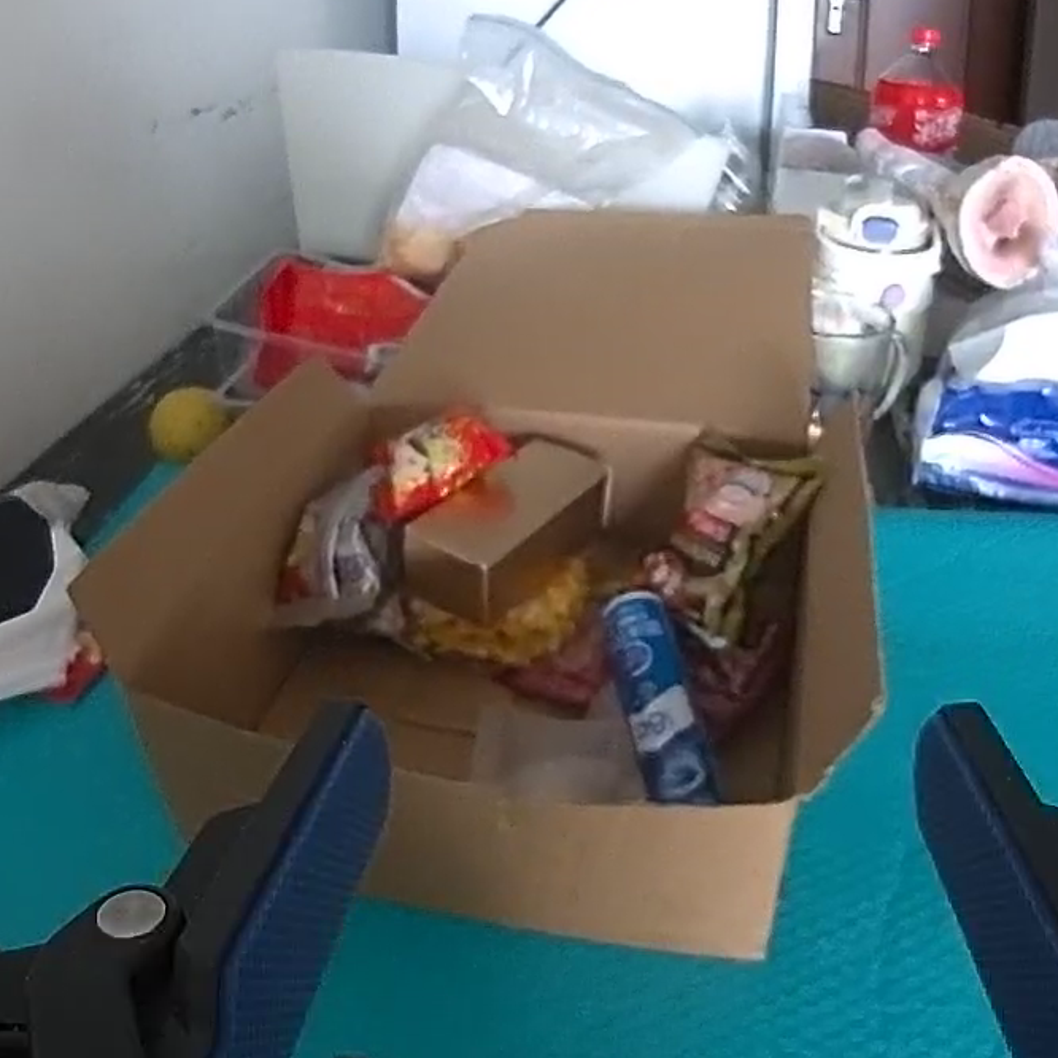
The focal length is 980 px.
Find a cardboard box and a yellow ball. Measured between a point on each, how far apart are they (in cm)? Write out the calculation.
Cardboard box: pixel (493, 542), depth ≈ 40.1 cm
Yellow ball: pixel (193, 420), depth ≈ 58.7 cm
Gap in the image plane ≈ 23.9 cm
Depth gap = 58.7 - 40.1 = 18.6 cm
Straight-line distance = sqrt(gap in the image plane^2 + depth gap^2) = sqrt(23.9^2 + 18.6^2) = 30.3 cm
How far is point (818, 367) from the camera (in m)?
0.599
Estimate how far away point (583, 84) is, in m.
0.611
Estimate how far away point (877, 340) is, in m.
0.612
